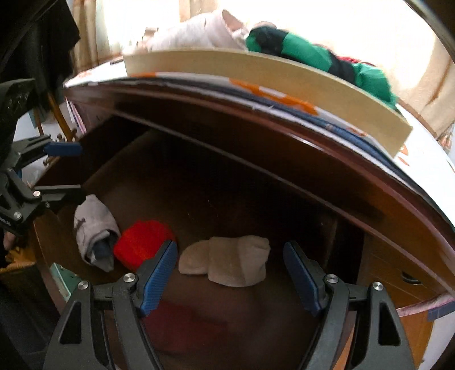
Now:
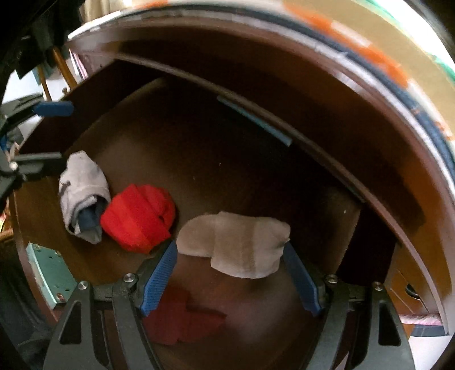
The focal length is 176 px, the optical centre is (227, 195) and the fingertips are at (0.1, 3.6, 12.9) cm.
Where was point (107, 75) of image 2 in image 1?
[107, 128]
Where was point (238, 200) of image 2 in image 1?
[225, 227]
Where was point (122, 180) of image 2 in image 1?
[127, 219]
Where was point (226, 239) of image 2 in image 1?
[218, 255]
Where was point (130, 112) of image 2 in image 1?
[129, 162]
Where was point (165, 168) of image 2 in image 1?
[164, 206]
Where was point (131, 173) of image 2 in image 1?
[136, 213]
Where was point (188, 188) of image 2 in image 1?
[185, 221]
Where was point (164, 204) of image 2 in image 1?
[166, 234]
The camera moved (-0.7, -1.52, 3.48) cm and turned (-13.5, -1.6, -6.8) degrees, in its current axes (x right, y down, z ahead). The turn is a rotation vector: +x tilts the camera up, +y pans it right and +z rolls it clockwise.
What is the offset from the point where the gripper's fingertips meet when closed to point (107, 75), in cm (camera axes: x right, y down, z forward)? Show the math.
In image 1: (107, 128)
Lens distortion: too large to triangulate
Depth by eye ~ 15.6 cm
Right of the camera ~ -16.7 cm
Down from the camera ~ -16.7 cm
Offset = (right, down, depth) - fingertips = (-16.7, -16.7, 15.6) - (0.1, 3.6, 12.9) = (-16.8, -20.3, 2.7) cm
Would closing now pinch that exact spot? no
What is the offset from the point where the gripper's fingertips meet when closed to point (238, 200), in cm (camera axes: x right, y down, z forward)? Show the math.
In image 1: (225, 227)
Lens distortion: small
Without the rotation = (225, 227) rotated by (13.5, 1.6, 6.8) degrees = (229, 185)
Disparity in y = 185 - 200 = -15 px
Pixels from centre = 185 - 195 = -10 px
Depth = (focal length * move down - pixels from centre * move ahead) / disparity = (176 * (-1.52) - (-10) * 3.48) / (-15) = (-267.52 - (-34.8)) / (-15) = -232.72 / (-15) = 15.5 cm
Right of the camera = (x - centre x) * depth / focal length = (238 - 227) * 15.5 / 176 = 1.0 cm
Down from the camera = (y - centre y) * depth / focal length = (200 - 195) * 15.5 / 176 = 0.4 cm
Offset = (right, down, depth) - fingertips = (1.0, 0.4, 15.5) - (0.1, 3.6, 12.9) = (0.9, -3.2, 2.6) cm
Would closing now pinch that exact spot? no
